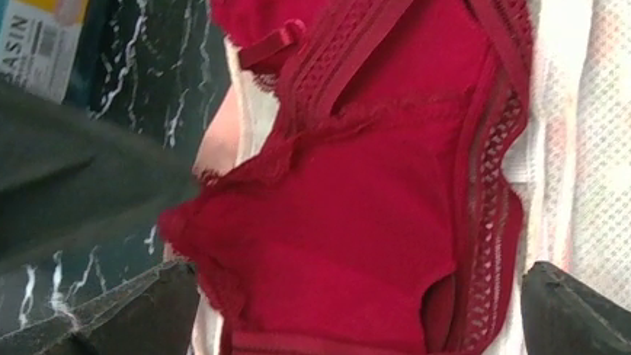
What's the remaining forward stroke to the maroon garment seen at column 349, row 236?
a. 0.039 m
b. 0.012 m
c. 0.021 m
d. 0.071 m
d
